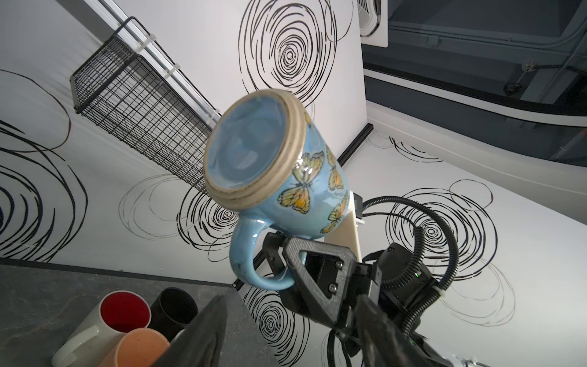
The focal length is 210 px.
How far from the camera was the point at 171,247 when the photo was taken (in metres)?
0.610

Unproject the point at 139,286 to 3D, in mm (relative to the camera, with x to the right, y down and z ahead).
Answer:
(-381, 232, 512)

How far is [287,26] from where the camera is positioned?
19.88 inches

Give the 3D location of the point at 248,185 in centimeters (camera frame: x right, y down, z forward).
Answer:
(-2.5, -0.1, 11.8)

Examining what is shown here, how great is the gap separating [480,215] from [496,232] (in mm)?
62

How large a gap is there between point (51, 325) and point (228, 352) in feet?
1.254

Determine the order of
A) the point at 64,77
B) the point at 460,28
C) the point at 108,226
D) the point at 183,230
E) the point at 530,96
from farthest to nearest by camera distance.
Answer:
the point at 460,28, the point at 530,96, the point at 183,230, the point at 108,226, the point at 64,77

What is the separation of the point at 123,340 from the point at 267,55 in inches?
23.05

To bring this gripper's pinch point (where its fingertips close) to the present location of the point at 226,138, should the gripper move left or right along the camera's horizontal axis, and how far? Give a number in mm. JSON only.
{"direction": "left", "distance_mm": 43}

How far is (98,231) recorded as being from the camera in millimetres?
460

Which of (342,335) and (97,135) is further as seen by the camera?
(97,135)

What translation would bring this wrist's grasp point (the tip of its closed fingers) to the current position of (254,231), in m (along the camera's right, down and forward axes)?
(-0.023, -0.024, 0.036)

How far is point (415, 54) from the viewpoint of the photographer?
6.801ft

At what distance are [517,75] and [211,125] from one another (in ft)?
7.930

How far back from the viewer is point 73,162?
0.384 meters

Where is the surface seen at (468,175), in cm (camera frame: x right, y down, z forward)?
(65.3, -3.9, 75.6)

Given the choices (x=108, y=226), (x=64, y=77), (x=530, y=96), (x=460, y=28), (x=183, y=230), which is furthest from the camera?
(x=460, y=28)

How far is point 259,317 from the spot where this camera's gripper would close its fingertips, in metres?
0.882

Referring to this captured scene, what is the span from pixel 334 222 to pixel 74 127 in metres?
0.480

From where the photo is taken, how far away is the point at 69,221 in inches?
16.45

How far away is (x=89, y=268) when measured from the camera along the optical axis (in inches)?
18.38

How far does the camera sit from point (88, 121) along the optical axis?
1.220 feet

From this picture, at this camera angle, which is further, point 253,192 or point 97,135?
point 97,135

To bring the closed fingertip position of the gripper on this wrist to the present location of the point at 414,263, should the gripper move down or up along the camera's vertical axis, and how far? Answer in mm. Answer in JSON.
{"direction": "down", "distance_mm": 34}

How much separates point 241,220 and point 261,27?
49.8cm

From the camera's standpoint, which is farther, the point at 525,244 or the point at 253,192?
the point at 525,244

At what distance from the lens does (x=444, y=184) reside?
774 mm
